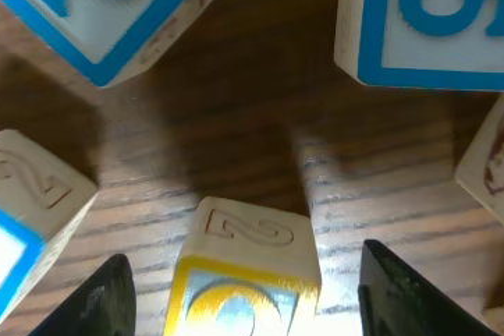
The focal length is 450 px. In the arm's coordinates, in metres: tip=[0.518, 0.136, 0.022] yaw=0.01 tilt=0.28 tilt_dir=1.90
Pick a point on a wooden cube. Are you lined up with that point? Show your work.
Wooden cube: at (245, 286)
Going straight down, the gripper lands at: (232, 289)
Offset right in the picture ≈ 0.003 m
Offset up in the picture ≈ 0.003 m
Picture right, in the arm's axes = (cos(yaw), sin(yaw)) = (cos(0.01), sin(0.01)) = (1.000, 0.010)
Picture up, in the arm's axes = (-sin(yaw), cos(yaw)) = (-0.010, 1.000)
Move = offset right × picture right + offset up × picture up = 0.003 × (1.000, 0.010) + 0.003 × (-0.010, 1.000) = (0.003, 0.003) m
Goal = tip + move = (0.518, 0.136) + (0.003, 0.003) = (0.521, 0.139) m
Distance to move = √(0.003² + 0.003²) = 0.004 m
Lined up (within 0.02 m)? 0.004 < 0.02, so yes
